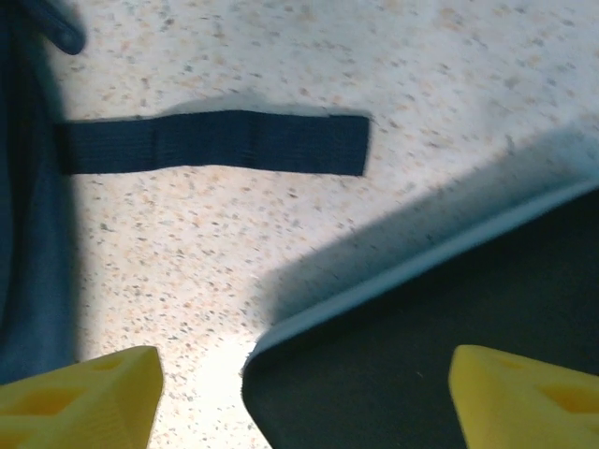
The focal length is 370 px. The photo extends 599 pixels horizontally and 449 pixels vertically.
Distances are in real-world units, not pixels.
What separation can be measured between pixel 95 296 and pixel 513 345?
19.8cm

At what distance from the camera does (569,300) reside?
11.9cm

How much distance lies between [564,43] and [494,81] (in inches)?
1.04

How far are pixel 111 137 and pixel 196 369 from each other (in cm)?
12.7

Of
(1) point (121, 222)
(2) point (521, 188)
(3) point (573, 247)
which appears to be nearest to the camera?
(3) point (573, 247)

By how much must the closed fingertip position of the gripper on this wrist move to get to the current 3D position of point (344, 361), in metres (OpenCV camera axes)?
(0.015, 0.015, 0.043)

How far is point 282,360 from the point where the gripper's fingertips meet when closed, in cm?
5.4

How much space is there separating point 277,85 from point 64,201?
0.124 m

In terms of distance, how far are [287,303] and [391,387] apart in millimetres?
64

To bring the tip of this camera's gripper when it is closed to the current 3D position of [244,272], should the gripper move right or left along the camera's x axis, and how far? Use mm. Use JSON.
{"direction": "left", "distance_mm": 29}

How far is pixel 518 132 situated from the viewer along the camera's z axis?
14.6 centimetres

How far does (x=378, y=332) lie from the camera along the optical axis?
13.3 centimetres

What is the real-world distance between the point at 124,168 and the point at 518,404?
0.577ft

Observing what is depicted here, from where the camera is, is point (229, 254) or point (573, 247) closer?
point (573, 247)

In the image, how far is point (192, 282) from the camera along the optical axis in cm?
18.5

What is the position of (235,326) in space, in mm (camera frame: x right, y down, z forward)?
(-34, 51, 188)

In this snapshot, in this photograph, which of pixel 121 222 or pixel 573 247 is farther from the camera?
pixel 121 222

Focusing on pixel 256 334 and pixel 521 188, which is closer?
pixel 521 188

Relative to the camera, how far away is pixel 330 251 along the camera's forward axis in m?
0.170

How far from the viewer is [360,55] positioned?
0.147m

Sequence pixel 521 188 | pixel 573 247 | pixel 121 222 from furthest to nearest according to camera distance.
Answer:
pixel 121 222, pixel 521 188, pixel 573 247

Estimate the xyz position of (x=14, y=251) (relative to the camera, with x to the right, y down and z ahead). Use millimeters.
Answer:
(-127, 10, 161)

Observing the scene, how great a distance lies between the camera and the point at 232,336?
0.622 feet

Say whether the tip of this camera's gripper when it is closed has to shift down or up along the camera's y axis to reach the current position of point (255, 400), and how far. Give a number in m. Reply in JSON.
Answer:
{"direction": "down", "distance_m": 0.034}

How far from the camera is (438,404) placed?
0.134 m

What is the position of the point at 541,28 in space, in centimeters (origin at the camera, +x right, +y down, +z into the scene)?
(9.0, -7.5, 13.6)

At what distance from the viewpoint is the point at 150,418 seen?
0.287ft
